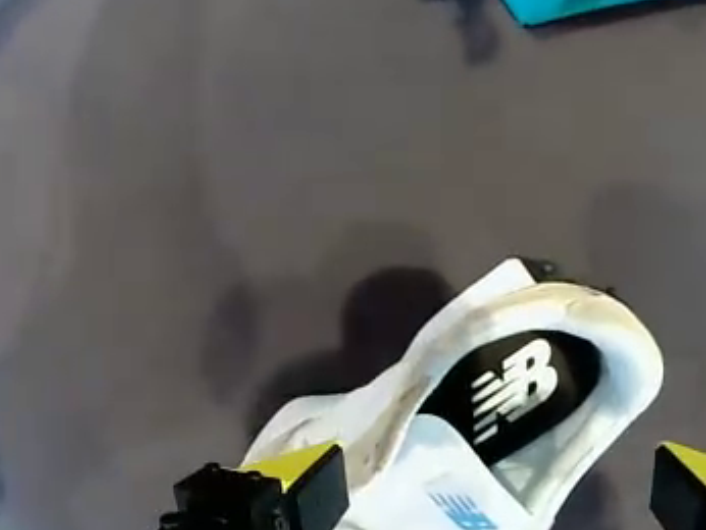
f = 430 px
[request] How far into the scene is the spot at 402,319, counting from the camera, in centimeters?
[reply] 24.6 centimetres
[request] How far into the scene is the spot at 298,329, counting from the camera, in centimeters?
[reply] 25.2 centimetres
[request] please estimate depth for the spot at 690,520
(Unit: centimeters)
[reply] 5.8 centimetres
